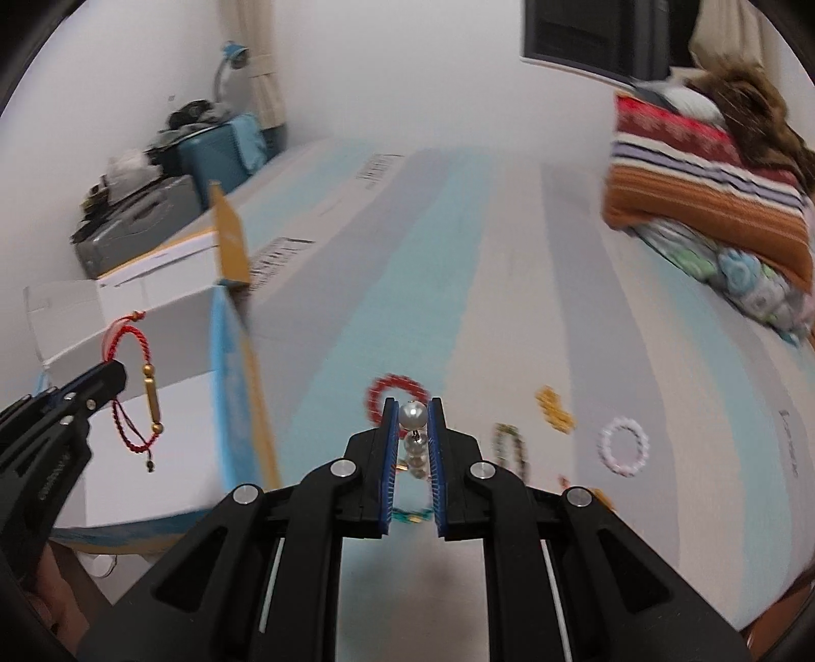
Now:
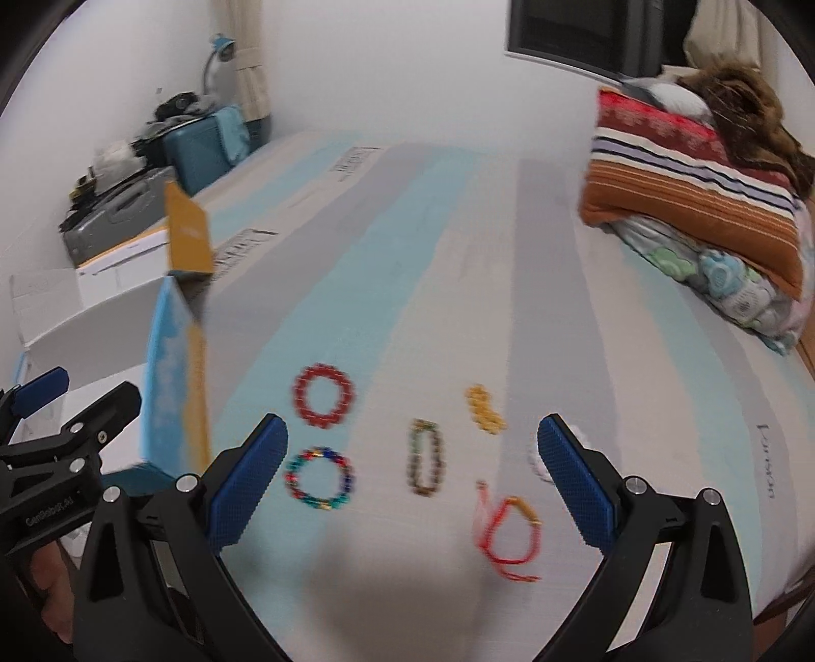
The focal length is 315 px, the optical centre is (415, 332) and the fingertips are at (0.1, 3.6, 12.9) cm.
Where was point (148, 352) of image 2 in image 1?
[213, 369]
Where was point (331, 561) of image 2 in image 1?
[431, 574]
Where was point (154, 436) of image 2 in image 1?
[234, 463]
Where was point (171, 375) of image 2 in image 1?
[237, 394]
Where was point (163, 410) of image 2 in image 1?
[236, 433]
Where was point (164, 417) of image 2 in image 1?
[238, 440]
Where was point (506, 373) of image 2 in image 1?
[568, 375]
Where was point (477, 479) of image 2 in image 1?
[558, 475]
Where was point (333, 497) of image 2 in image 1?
[425, 509]
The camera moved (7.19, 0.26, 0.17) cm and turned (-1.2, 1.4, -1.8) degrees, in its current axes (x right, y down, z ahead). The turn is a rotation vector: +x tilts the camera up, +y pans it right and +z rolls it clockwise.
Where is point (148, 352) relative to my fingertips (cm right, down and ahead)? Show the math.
Same point in image 1: (213, 369)
Lens distortion: too large to triangulate
Depth by eye: about 20.4 cm
Right of the camera: about -23.7 cm
Down from the camera: about 1.8 cm
From the fingertips = (right, down, depth) - fingertips = (-23.7, 1.8, 20.4) - (0.1, 3.6, 12.9) = (-23.8, -1.8, 7.5) cm
If I closed now, would that point be between the fingertips? no
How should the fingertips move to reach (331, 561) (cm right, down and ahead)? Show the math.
Same point in image 1: (431, 574)
Lens distortion: too large to triangulate
Depth by eye: about 20.7 cm
Right of the camera: about -7.1 cm
Down from the camera: about 19.4 cm
From the fingertips = (right, down, depth) - fingertips = (-7.1, 19.4, 20.7) - (0.1, 3.6, 12.9) = (-7.2, 15.8, 7.8) cm
If I closed now, would that point be between the fingertips? no
